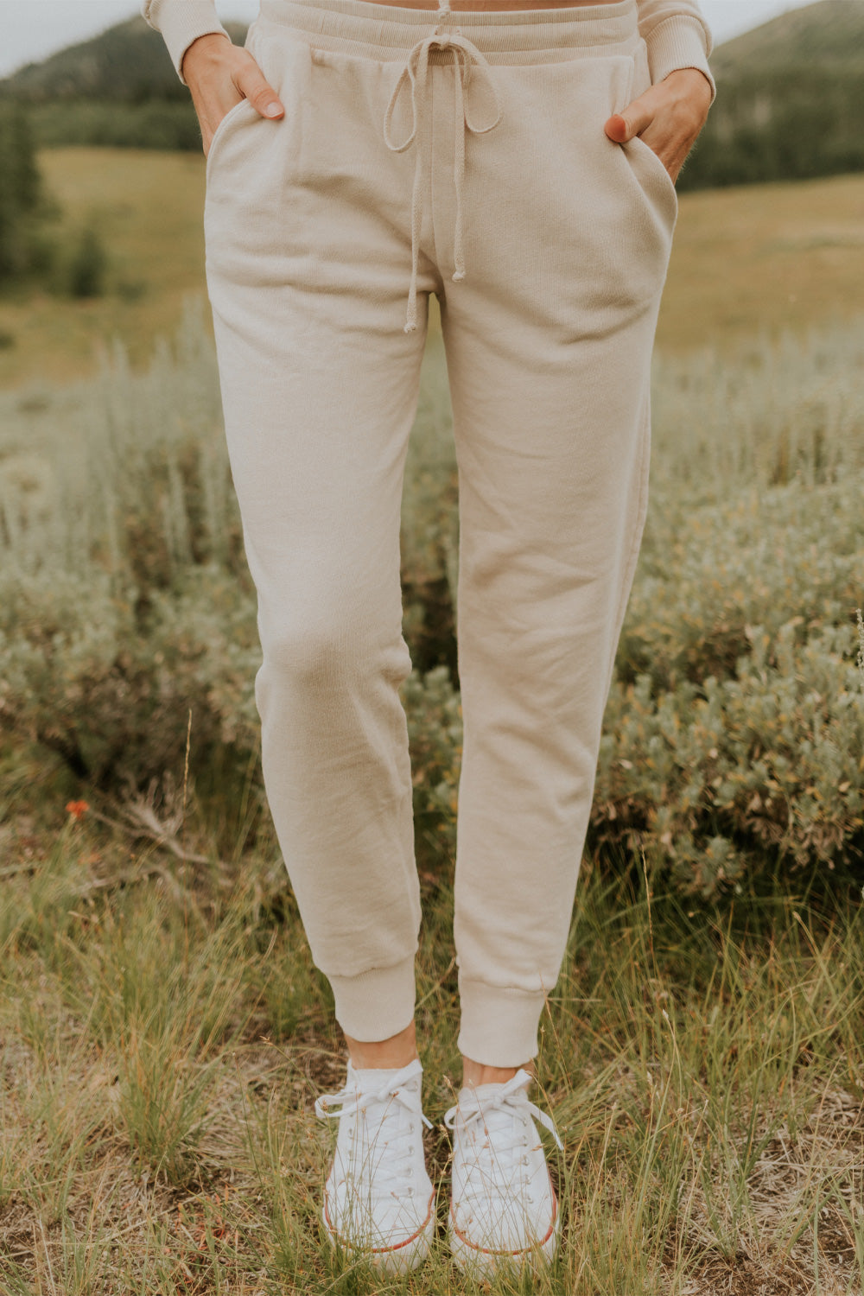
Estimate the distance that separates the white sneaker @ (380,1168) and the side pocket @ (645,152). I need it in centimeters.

83.9 centimeters

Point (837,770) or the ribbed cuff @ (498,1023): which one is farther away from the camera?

Point (837,770)

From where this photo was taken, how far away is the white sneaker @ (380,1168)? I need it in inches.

46.0 inches

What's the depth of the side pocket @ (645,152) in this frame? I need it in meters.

1.096 meters

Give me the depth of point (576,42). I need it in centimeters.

108.7 centimeters

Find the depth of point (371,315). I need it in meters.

1.080 meters

